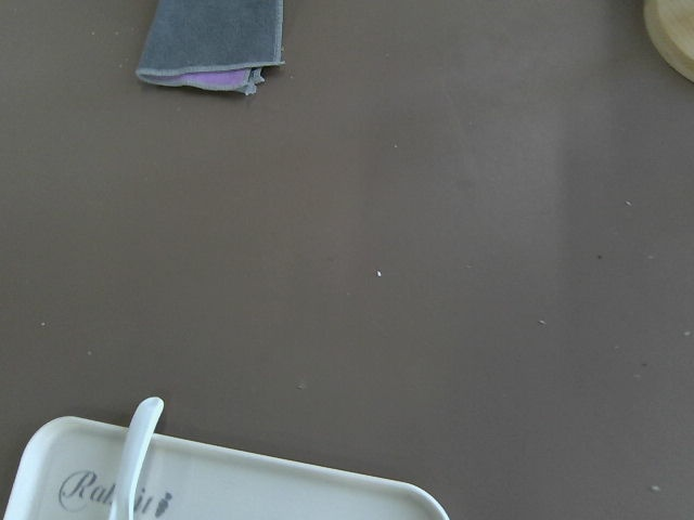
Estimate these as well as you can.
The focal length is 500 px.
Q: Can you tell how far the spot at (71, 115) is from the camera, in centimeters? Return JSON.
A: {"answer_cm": 46.1}
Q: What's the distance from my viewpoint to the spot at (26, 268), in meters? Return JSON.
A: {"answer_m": 0.422}
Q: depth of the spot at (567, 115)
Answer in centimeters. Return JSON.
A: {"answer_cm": 36.8}
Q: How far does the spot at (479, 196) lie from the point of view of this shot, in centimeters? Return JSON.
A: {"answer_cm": 36.3}
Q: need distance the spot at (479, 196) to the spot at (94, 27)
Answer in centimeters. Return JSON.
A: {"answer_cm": 40.8}
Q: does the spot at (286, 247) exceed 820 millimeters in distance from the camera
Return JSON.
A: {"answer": false}
